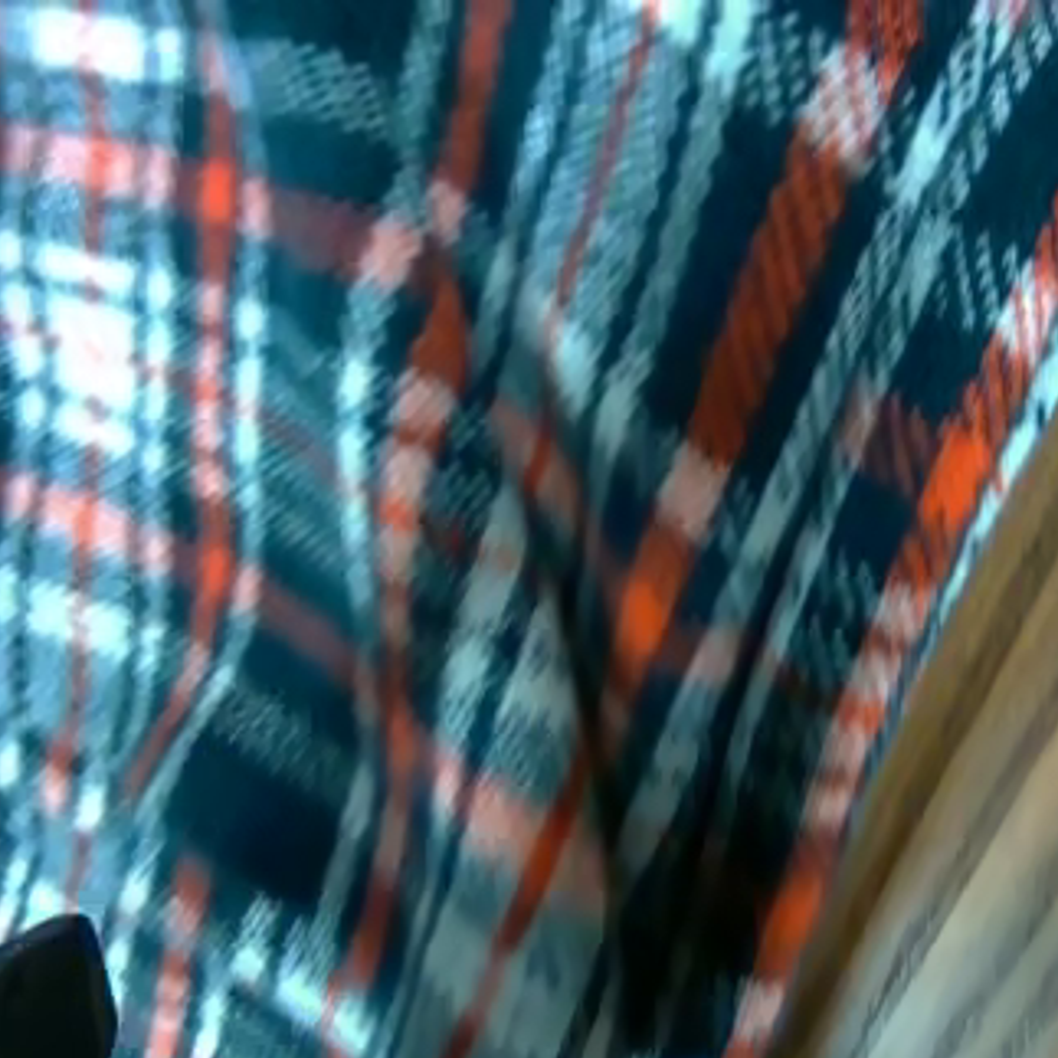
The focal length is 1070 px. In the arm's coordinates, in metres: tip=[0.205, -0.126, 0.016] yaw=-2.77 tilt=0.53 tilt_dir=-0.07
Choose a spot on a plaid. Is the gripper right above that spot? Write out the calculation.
Plaid: at (332, 411)
Going straight down, the gripper lands at: (643, 975)
Error right in the picture ~ -0.025 m
Error up in the picture ~ 0.049 m
Picture right, in the arm's axes = (cos(yaw), sin(yaw)) = (cos(-2.77), sin(-2.77)) = (-0.932, -0.363)
Picture up, in the arm's axes = (-sin(yaw), cos(yaw)) = (0.363, -0.932)
Move = error right * picture right + error up * picture up = -0.025 * (-0.932, -0.363) + 0.049 * (0.363, -0.932) = (0.041, -0.037) m
New position = tip + move = (0.205, -0.126) + (0.041, -0.037) = (0.246, -0.163) m
Length of the move = sqrt(0.041**2 + (-0.037)**2) = 0.055 m
Lined up (within 0.02 m)? 0.055 >= 0.02, so no
